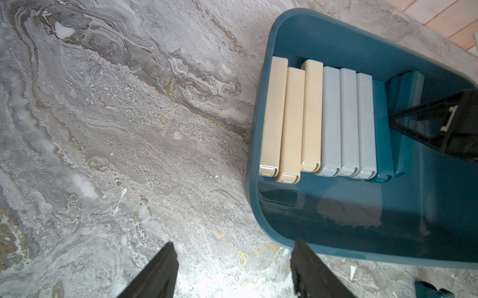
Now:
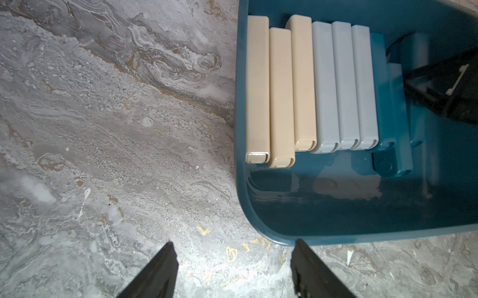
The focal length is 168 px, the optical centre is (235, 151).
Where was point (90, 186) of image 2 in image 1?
[127, 186]
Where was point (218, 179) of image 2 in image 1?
[233, 189]
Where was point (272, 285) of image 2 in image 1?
[279, 293]
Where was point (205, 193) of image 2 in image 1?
[221, 200]
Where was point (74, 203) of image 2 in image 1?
[112, 200]
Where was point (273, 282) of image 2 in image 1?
[280, 290]
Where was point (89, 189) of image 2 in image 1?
[125, 189]
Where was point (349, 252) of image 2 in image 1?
[353, 267]
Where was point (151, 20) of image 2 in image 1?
[187, 54]
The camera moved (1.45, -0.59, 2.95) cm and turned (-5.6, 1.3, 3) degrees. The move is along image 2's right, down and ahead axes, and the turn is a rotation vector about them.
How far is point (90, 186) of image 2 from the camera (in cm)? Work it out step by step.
In image 1: (127, 186)
Lens distortion: small
Without the rotation = (127, 186) rotated by (5.6, -1.3, -3) degrees = (125, 175)
Disparity in x = 125 - 90 = 35 px
Pixels from centre = 125 - 235 = -110 px
Depth = (focal length * move right - pixels from centre * move ahead) / disparity = (168 * 1.45 - (-110) * 2.95) / 35 = (243.6 - (-324.5)) / 35 = 568.1 / 35 = 16.2 cm
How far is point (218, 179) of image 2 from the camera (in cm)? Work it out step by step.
In image 1: (233, 189)
Lens distortion: small
Without the rotation = (233, 189) rotated by (5.6, -1.3, -3) degrees = (231, 172)
Disparity in x = 231 - 218 = 13 px
Pixels from centre = 231 - 235 = -4 px
Depth = (focal length * move right - pixels from centre * move ahead) / disparity = (168 * 1.45 - (-4) * 2.95) / 13 = (243.6 - (-11.8)) / 13 = 255.4 / 13 = 19.6 cm
